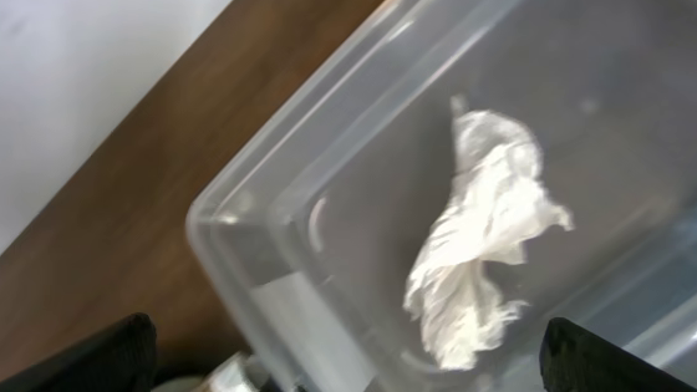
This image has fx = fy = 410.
What's the camera-distance offset of point x=131, y=76 beyond point x=112, y=0?
Answer: Looks like 6.1 cm.
What's the camera-distance offset of point x=334, y=29 beyond point x=232, y=258?
Answer: Looks like 9.0 cm.
How far away from the viewer does point x=650, y=291 sit?
Answer: 23.8 cm.
Is point x=6, y=35 out past 11 cm from the camera?
Answer: Yes
Has point x=580, y=67 got more than 10 cm of space between it and the camera?
Answer: Yes
How far would I have to move to get from point x=650, y=291 to point x=112, y=0 in a straight line?
Answer: They're about 39.3 cm apart.
From point x=334, y=29, how far is point x=131, y=76?
Answer: My estimate is 17.6 cm.
